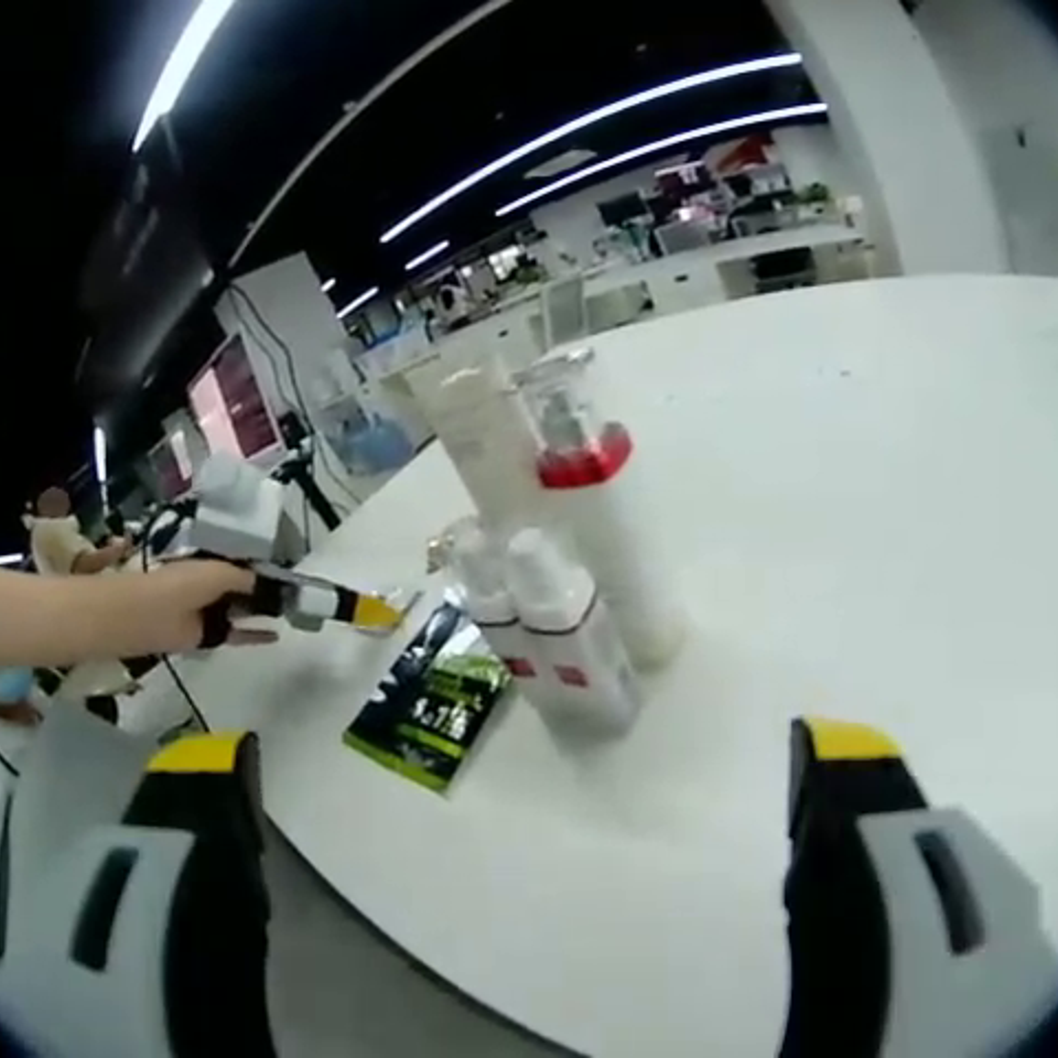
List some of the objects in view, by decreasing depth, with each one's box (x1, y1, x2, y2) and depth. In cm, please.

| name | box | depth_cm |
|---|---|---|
| computer monitor | [597, 192, 650, 227] | 419.8 |
| office chair | [655, 220, 710, 256] | 321.0 |
| office chair | [749, 247, 818, 293] | 237.3 |
| office chair | [540, 276, 591, 350] | 189.0 |
| computer monitor | [150, 432, 194, 500] | 126.5 |
| computer monitor | [187, 335, 284, 461] | 72.5 |
| black green packet | [342, 600, 511, 791] | 27.8 |
| clear bottle | [447, 520, 542, 699] | 19.4 |
| clear bottle | [505, 527, 641, 734] | 19.2 |
| clear bottle | [518, 346, 688, 670] | 18.8 |

